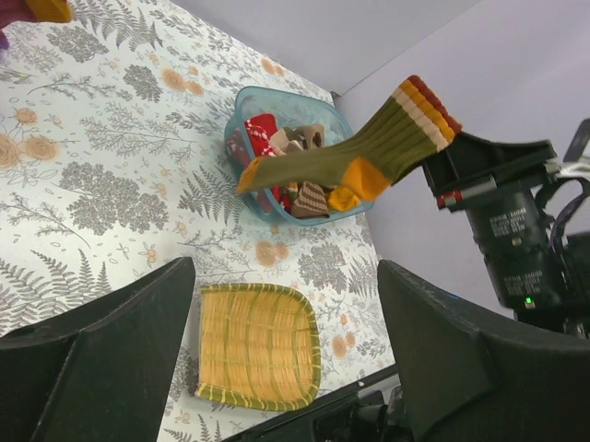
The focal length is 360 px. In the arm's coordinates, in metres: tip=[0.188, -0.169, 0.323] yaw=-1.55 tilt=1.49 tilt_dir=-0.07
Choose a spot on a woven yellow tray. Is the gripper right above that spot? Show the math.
Woven yellow tray: at (258, 345)
Spot straight below the gripper: (39, 365)
Offset right in the picture ≈ 0.253 m
Offset up in the picture ≈ 0.063 m
Picture right, in the arm's axes = (cos(yaw), sin(yaw)) = (cos(-1.55), sin(-1.55)) = (0.021, -1.000)
Picture up, in the arm's axes = (-sin(yaw), cos(yaw)) = (1.000, 0.021)
Move = offset right × picture right + offset up × picture up = 0.253 × (0.021, -1.000) + 0.063 × (1.000, 0.021) = (0.068, -0.252) m
Goal = tip + move = (0.188, -0.169) + (0.068, -0.252) = (0.256, -0.421) m
Distance to move = √(0.068² + (-0.252)²) = 0.261 m
Lined up (within 0.02 m)? 0.261 ≥ 0.02, so no
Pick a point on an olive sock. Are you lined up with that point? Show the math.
Olive sock: at (369, 157)
Spot straight below the gripper: (39, 365)
Offset right in the picture ≈ 0.141 m
Offset up in the picture ≈ 0.174 m
Picture right, in the arm's axes = (cos(yaw), sin(yaw)) = (cos(-1.55), sin(-1.55)) = (0.021, -1.000)
Picture up, in the arm's axes = (-sin(yaw), cos(yaw)) = (1.000, 0.021)
Move = offset right × picture right + offset up × picture up = 0.141 × (0.021, -1.000) + 0.174 × (1.000, 0.021) = (0.177, -0.137) m
Goal = tip + move = (0.188, -0.169) + (0.177, -0.137) = (0.365, -0.306) m
Distance to move = √(0.177² + (-0.137)²) = 0.224 m
Lined up (within 0.02 m)? 0.224 ≥ 0.02, so no
